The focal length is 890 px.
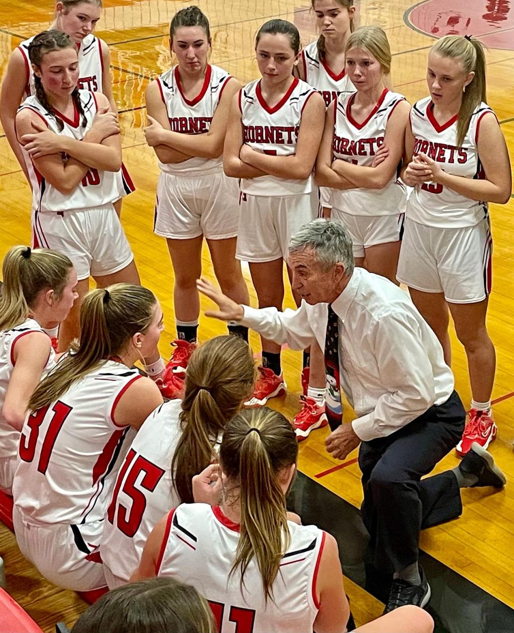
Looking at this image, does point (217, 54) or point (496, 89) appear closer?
point (496, 89)

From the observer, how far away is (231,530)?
7.80ft

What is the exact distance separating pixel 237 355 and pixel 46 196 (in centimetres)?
196

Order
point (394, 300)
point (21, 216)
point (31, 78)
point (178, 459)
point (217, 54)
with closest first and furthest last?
point (178, 459) → point (394, 300) → point (31, 78) → point (21, 216) → point (217, 54)

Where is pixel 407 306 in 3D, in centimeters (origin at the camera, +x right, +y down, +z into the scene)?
(57, -4, 336)

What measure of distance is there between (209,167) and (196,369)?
2108 mm

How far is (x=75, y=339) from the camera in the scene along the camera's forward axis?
427 centimetres

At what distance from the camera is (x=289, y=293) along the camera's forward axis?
19.8ft

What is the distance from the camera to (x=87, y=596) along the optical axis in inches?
132

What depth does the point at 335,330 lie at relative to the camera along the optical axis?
349 cm

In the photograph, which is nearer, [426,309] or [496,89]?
[426,309]

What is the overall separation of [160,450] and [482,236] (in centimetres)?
204

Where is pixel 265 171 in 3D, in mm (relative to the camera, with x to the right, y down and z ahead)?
(41, -718, 4406)

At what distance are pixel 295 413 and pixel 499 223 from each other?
2995mm

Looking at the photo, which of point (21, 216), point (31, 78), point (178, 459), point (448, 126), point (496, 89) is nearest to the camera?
point (178, 459)

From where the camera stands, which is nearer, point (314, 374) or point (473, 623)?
point (473, 623)

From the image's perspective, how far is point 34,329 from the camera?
3537 mm

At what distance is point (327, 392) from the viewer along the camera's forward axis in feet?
12.0

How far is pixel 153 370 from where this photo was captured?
4.77 metres

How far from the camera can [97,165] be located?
14.5 ft

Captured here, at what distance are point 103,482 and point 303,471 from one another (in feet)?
4.30

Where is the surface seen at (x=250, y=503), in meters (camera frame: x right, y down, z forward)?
(-0.02, 0.49, 2.35)

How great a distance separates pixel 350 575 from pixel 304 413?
1.12 metres
